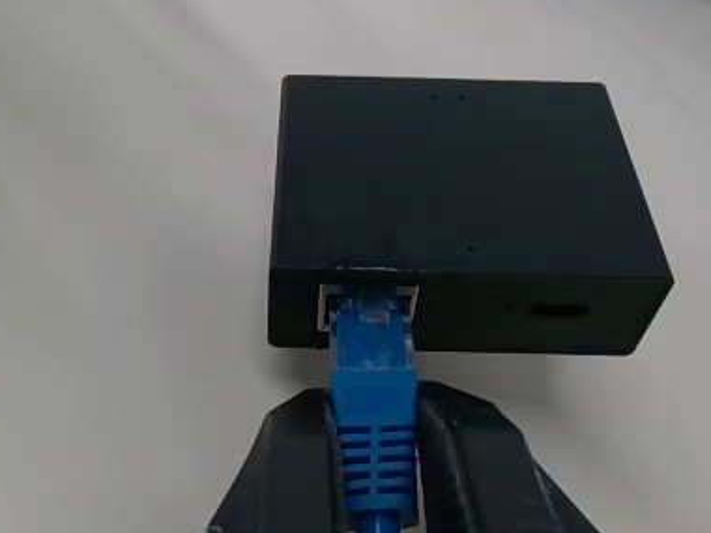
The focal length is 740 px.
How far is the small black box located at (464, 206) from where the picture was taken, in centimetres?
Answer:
about 10.8 centimetres
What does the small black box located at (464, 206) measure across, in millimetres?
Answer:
about 56 millimetres
